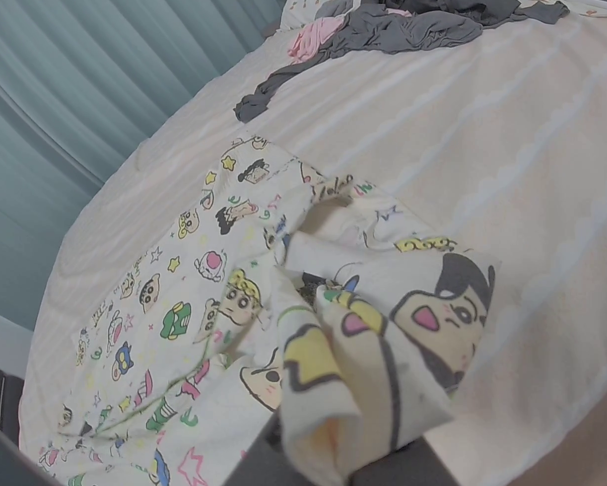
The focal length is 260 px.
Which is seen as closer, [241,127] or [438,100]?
[438,100]

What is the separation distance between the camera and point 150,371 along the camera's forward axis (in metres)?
0.26

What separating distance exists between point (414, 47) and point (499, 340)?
439 millimetres

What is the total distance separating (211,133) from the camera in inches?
21.75

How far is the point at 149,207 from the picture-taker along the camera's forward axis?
529 millimetres

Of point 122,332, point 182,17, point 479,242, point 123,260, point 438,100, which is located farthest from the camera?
point 182,17

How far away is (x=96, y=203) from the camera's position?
3.379ft

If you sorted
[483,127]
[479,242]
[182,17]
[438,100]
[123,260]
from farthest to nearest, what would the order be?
1. [182,17]
2. [123,260]
3. [438,100]
4. [483,127]
5. [479,242]

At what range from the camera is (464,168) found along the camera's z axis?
186mm

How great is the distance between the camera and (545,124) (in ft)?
0.51

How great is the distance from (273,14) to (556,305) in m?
1.86

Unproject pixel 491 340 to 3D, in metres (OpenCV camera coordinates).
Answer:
(0.109, 0.060, 0.124)

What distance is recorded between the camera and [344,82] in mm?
379

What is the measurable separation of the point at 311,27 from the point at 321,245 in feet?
1.82

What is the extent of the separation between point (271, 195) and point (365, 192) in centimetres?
11.4

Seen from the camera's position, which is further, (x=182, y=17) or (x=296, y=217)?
(x=182, y=17)

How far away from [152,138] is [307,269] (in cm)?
123.0

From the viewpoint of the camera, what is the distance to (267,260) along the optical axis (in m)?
0.21

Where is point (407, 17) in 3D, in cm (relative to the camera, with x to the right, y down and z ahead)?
(17.7, -39.8, 33.0)

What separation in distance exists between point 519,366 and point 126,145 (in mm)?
1771

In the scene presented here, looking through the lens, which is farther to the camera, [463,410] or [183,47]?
[183,47]

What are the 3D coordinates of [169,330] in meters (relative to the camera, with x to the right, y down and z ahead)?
(-0.151, 0.099, 0.271)

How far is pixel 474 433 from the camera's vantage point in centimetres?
10.7
